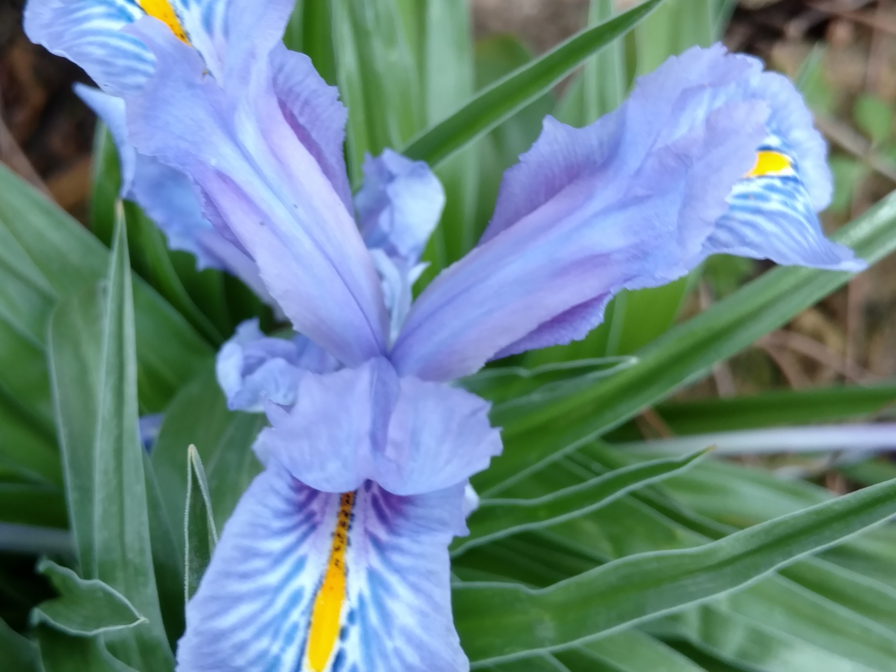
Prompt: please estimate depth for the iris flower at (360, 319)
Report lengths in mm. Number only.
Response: 144

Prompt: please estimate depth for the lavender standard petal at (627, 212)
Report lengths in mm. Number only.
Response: 132

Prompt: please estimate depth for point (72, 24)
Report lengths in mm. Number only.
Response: 155

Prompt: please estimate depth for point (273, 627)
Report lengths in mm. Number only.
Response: 126

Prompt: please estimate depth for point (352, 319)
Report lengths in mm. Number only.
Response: 144

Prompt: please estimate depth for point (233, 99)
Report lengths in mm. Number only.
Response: 131

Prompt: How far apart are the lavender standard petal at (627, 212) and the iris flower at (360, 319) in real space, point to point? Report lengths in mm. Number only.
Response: 31

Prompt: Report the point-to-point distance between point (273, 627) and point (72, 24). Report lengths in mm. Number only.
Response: 74

